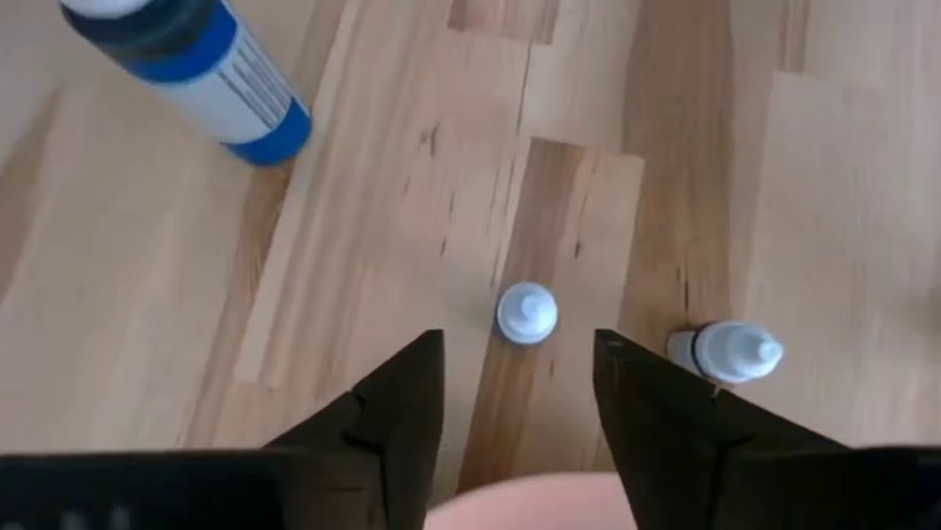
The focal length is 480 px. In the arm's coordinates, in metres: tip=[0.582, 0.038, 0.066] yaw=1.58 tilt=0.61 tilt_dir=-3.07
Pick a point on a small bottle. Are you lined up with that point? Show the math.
Small bottle: at (525, 312)
Spot straight below the gripper: (516, 362)
Gap right in the picture ≈ 0.001 m
Gap up in the picture ≈ 0.011 m
Picture right, in the arm's axes = (cos(yaw), sin(yaw)) = (cos(1.58), sin(1.58)) = (-0.009, 1.000)
Picture up, in the arm's axes = (-sin(yaw), cos(yaw)) = (-1.000, -0.009)
Move = gap right · picture right + gap up · picture up = 0.001 · (-0.009, 1.000) + 0.011 · (-1.000, -0.009) = (-0.011, 0.001) m
Goal = tip + move = (0.582, 0.038) + (-0.011, 0.001) = (0.571, 0.039) m
Distance to move = √((-0.011)² + 0.001²) = 0.011 m
Lined up (within 0.02 m)? 0.011 < 0.02, so yes
